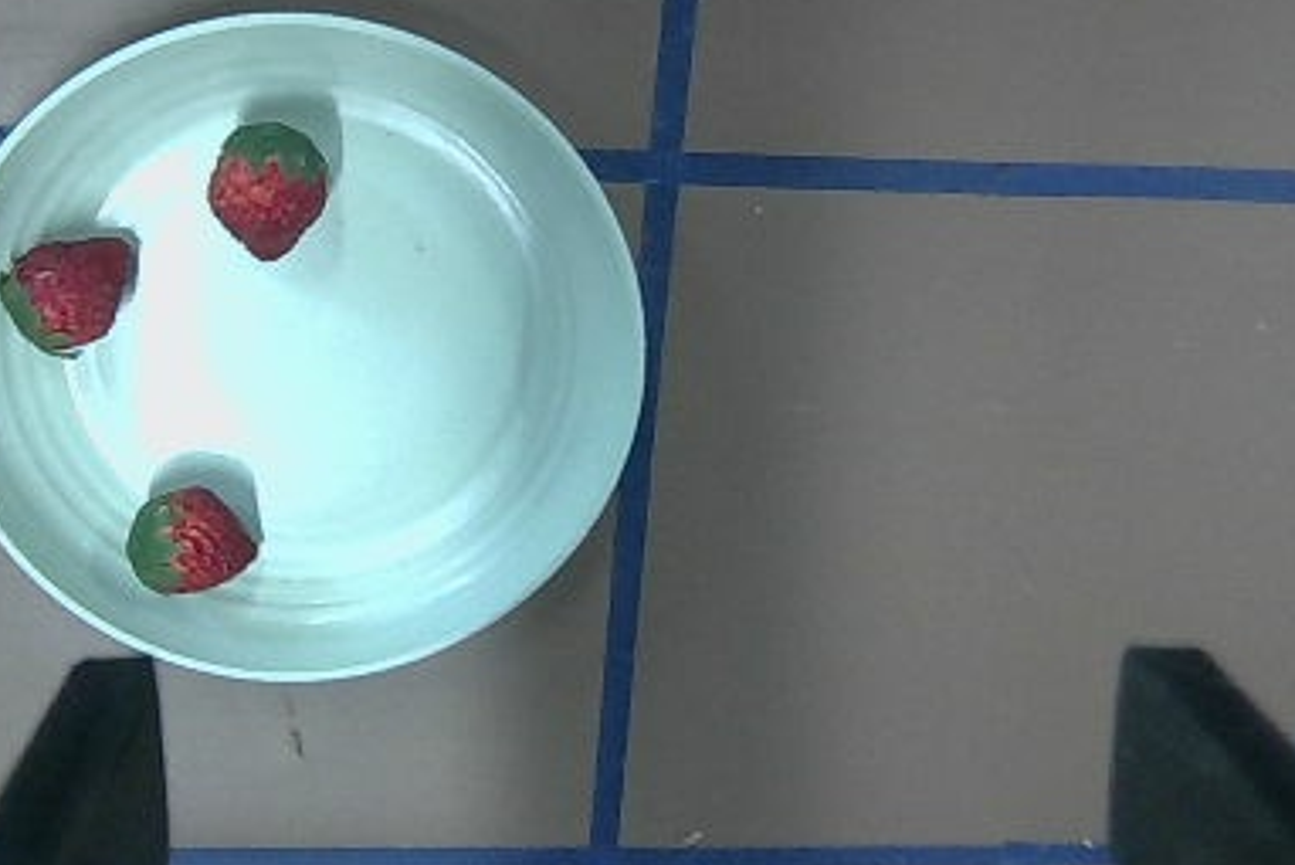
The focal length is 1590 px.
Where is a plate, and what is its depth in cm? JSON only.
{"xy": [408, 395], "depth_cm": 46.7}
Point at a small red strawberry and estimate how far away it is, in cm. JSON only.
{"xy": [266, 184], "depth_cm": 41.6}
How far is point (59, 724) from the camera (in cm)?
12.7
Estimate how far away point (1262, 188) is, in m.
0.471
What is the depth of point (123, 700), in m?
0.132
